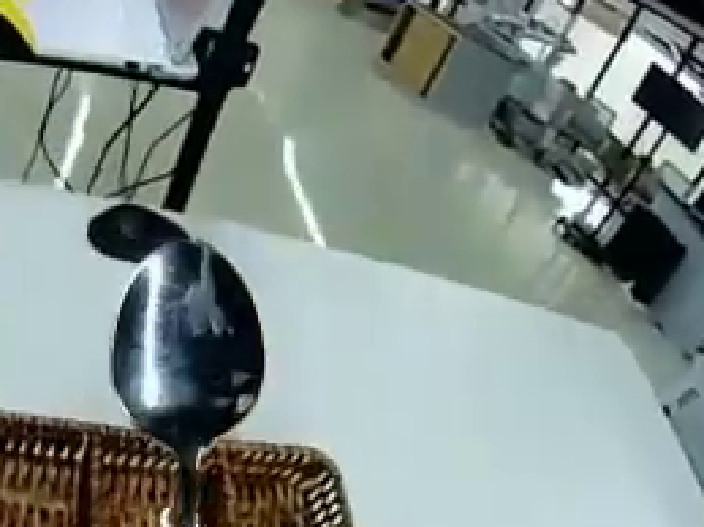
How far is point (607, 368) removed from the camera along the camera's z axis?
2.863 ft

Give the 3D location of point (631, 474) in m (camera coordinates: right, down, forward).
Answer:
(0.404, 0.260, 0.688)

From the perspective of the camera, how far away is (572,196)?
518.7 centimetres

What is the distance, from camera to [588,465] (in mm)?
642

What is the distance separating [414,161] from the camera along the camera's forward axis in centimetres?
382.8

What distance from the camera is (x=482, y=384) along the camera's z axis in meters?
0.642

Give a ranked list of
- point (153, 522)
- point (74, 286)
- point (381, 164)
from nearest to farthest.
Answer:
point (153, 522) → point (74, 286) → point (381, 164)

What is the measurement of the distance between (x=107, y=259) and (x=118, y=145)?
2.069 meters

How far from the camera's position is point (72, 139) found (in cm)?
220.5

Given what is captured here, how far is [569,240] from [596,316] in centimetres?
95.1

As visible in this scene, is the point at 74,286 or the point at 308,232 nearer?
the point at 74,286

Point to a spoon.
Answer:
(186,354)

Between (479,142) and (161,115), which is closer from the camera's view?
(161,115)

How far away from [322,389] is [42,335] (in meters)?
0.247

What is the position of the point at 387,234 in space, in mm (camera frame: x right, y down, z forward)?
(176, -141, 2829)

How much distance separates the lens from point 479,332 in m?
0.726

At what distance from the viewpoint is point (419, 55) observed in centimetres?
510.4

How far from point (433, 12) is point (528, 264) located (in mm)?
2853
